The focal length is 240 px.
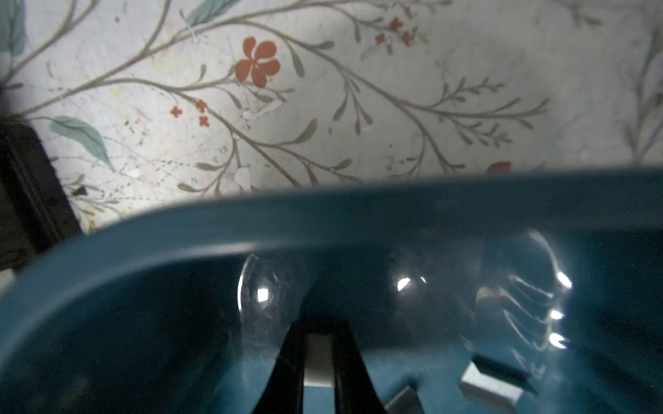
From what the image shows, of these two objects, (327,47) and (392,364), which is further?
(392,364)

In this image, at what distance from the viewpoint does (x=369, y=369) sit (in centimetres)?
10.2

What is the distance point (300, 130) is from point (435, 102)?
0.161 feet

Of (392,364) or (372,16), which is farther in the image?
(392,364)

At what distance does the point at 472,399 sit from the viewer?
0.345 feet

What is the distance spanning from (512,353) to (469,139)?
0.271 ft

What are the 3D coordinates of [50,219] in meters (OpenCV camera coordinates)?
(-0.109, 0.005, 0.086)

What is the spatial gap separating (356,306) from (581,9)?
4.77 inches

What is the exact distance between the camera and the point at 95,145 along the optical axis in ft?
0.283

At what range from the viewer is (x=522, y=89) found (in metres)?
0.084

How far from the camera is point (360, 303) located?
0.094m

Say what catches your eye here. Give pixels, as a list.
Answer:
- teal tray [325,217]

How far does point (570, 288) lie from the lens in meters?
0.092

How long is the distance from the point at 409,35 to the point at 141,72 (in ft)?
0.315

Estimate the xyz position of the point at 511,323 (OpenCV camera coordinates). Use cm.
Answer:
(7.0, 4.3, 9.7)

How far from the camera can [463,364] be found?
10.2 cm

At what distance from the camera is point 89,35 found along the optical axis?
78 millimetres
